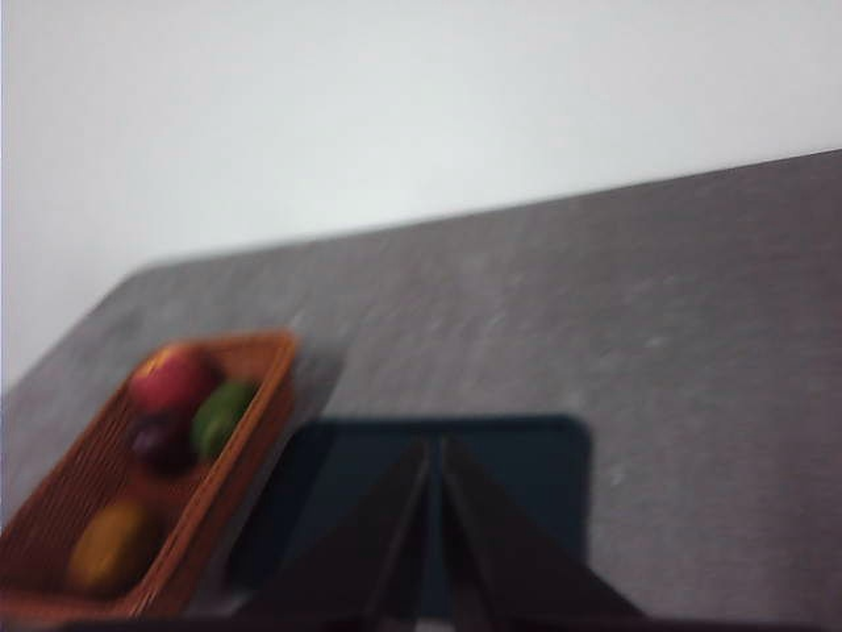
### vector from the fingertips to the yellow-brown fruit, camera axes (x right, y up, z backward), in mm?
(-179, -61, -395)

